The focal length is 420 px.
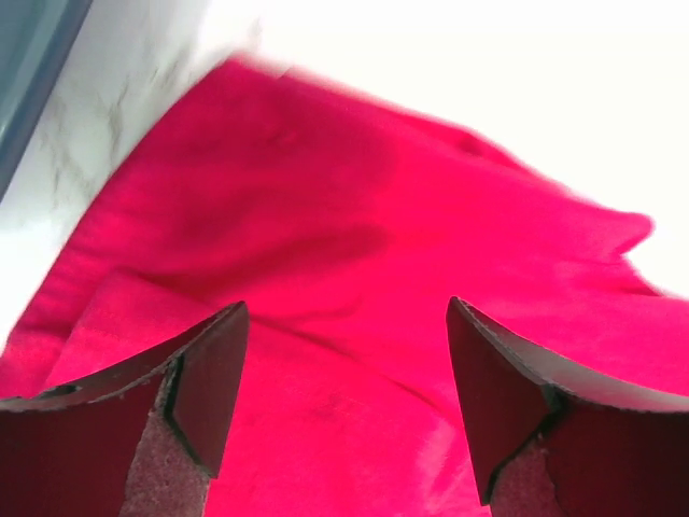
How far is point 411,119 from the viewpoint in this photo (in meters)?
0.188

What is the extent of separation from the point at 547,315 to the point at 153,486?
8.14 inches

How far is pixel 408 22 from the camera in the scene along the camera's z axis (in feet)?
0.593

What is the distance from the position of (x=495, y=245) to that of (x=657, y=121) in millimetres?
133

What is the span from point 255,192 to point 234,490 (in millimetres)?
125

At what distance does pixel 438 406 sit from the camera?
206 mm

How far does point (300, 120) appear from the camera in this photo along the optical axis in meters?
0.170

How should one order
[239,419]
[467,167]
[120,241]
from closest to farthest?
[120,241]
[239,419]
[467,167]

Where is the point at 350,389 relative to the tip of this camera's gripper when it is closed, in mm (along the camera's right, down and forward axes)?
(1, 39, 37)

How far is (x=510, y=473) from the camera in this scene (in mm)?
93

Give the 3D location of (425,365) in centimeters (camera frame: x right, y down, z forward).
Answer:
(3.6, 5.0, 20.1)

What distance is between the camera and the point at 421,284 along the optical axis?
19.5cm

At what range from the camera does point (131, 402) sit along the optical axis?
7.2 cm

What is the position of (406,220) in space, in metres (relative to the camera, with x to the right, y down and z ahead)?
(0.025, -0.018, 0.189)

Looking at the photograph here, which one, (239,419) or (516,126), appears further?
(516,126)

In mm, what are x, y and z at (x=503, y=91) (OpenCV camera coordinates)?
(73, -81, 202)

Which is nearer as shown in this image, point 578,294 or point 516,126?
point 516,126

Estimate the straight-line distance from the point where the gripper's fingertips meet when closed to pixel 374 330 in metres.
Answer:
0.043

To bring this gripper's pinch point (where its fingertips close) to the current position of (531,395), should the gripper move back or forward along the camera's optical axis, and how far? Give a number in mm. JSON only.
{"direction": "back", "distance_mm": 67}

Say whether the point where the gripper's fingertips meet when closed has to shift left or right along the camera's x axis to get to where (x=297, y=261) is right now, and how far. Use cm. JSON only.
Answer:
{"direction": "left", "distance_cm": 2.0}

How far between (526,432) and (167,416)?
0.073m

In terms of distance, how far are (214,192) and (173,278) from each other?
1.47 inches

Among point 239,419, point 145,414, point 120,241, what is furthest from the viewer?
point 239,419

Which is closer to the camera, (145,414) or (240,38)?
(145,414)

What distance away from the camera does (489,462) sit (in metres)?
0.107

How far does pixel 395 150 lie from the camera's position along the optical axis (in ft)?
0.606

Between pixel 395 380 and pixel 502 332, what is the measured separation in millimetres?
92
